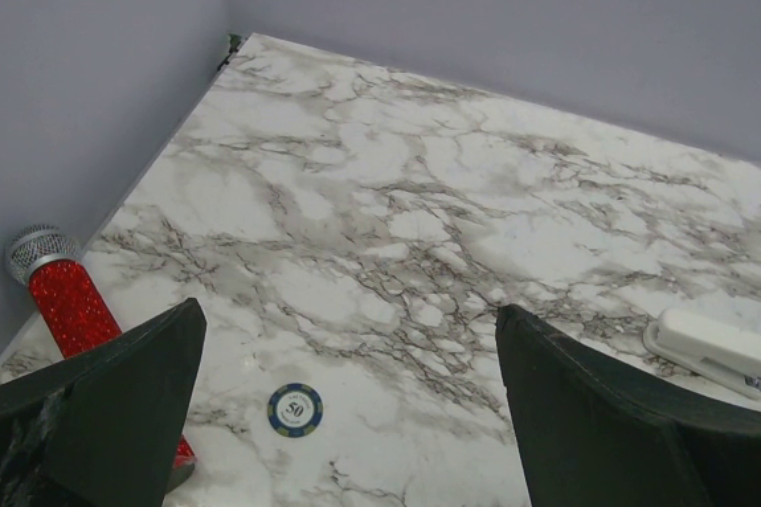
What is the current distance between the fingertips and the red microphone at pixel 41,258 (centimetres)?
32.8 cm.
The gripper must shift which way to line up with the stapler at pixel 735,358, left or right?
Right.
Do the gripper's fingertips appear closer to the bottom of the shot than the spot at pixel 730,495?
No.
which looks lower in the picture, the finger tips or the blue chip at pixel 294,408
The blue chip at pixel 294,408.
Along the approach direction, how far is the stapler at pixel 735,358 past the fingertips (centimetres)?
11.5 cm.
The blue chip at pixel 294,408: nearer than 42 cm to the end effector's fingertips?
Yes.
